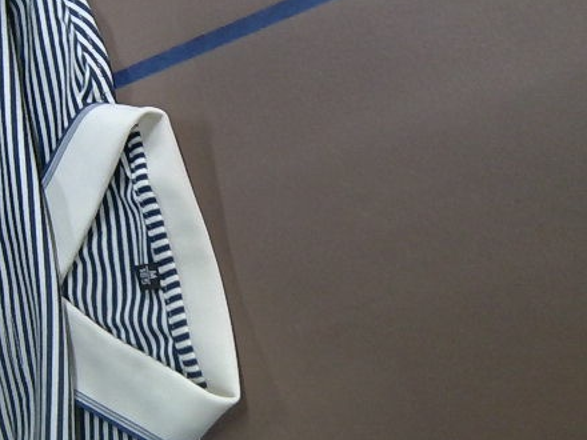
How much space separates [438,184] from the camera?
0.289 metres

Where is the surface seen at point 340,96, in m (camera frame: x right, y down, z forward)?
(0.023, -0.061, 0.306)

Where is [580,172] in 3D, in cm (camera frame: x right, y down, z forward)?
(12.4, -2.0, 27.2)

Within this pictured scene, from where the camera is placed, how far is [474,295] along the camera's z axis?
0.918 feet

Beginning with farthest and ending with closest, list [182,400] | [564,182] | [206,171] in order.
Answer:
[206,171] → [182,400] → [564,182]

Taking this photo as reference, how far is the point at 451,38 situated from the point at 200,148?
136mm

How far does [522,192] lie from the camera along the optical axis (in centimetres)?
27.8

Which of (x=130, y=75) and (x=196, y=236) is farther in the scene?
(x=130, y=75)

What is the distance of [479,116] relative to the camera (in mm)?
286

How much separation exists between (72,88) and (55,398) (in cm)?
16.9

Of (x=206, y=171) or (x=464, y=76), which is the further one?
(x=206, y=171)

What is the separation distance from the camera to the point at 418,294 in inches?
11.30

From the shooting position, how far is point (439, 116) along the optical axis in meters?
0.291

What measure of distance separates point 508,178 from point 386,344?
0.308 ft

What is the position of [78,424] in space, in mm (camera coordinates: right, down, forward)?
(-117, 111, 329)

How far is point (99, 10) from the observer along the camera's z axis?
350 millimetres

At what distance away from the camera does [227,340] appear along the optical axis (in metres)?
0.304

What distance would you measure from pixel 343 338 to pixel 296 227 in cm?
5.8

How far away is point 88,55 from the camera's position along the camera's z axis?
336 mm

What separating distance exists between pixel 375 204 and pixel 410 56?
0.072m

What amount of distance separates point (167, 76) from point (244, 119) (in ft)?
0.173

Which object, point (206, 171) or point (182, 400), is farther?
point (206, 171)

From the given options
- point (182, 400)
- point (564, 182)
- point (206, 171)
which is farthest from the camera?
point (206, 171)
